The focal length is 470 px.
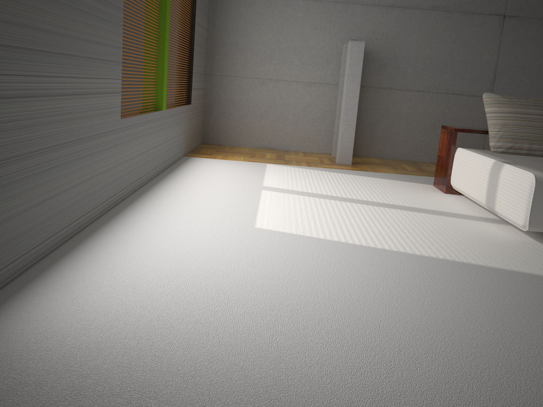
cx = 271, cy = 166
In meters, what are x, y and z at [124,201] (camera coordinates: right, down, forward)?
(-1.18, 0.28, 3.76)

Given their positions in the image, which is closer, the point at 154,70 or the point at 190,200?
the point at 190,200

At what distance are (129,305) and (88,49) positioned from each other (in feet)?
5.30

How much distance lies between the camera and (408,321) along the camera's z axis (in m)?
2.14

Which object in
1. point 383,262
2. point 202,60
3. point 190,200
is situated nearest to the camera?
point 383,262

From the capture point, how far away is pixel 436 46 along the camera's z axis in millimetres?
7142

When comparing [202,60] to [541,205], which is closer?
[541,205]

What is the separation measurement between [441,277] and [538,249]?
3.81ft

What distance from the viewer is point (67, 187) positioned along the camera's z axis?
8.94 ft

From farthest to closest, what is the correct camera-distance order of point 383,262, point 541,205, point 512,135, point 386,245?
1. point 512,135
2. point 541,205
3. point 386,245
4. point 383,262

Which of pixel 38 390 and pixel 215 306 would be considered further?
pixel 215 306

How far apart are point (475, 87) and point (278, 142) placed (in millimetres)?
3156

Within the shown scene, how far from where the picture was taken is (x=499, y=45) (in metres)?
7.12

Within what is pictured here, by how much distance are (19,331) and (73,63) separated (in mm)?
1503

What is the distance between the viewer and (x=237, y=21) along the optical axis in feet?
23.4

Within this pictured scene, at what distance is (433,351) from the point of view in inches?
75.0

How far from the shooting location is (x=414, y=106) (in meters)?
7.30

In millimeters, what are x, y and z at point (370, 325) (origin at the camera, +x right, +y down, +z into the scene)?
(440, 707, 2075)

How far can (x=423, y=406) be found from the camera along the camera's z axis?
1.56 meters

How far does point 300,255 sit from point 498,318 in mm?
1120

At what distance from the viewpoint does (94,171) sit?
3.10 meters

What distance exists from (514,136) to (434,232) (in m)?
1.78

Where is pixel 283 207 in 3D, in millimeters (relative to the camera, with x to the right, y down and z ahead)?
(105, 351, 3963)
